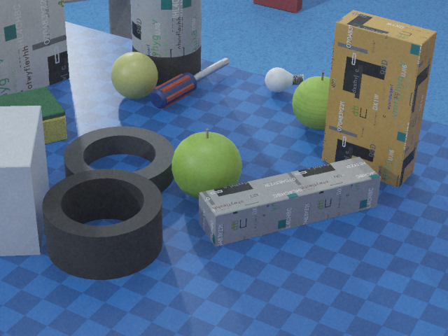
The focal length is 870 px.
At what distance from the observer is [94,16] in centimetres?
326.0

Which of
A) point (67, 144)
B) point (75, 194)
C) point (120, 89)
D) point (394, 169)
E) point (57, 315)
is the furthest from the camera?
point (120, 89)

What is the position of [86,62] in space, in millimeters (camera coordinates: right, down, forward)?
(-181, -139, 1146)

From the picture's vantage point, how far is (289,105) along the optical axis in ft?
3.481

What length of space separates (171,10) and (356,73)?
0.889 ft

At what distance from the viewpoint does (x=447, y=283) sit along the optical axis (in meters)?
0.786

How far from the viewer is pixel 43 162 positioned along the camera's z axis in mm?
853

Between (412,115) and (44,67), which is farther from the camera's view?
(44,67)

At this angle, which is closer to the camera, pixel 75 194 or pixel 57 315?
pixel 57 315

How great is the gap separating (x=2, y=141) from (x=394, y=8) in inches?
111.16

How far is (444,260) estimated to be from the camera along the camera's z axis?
0.814 m

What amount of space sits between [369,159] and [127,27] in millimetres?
1502

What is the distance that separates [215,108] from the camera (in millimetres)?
1050

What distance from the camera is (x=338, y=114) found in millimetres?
914

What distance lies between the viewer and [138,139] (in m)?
0.941

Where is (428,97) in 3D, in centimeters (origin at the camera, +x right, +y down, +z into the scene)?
(65.4, -22.5, 278.0)

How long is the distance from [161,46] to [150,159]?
0.612ft
